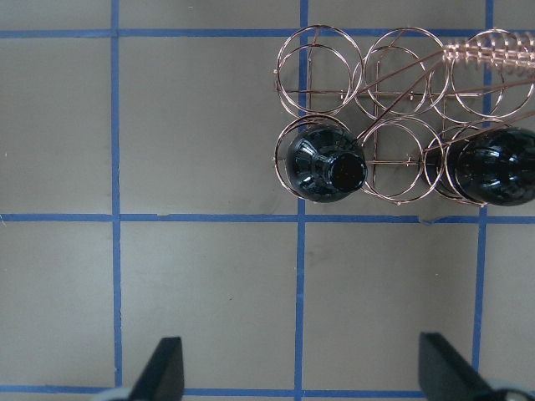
Q: How far am I from the basket near [393, 68], measured at the fingertips, in inches?
A: roughly 16.9 inches
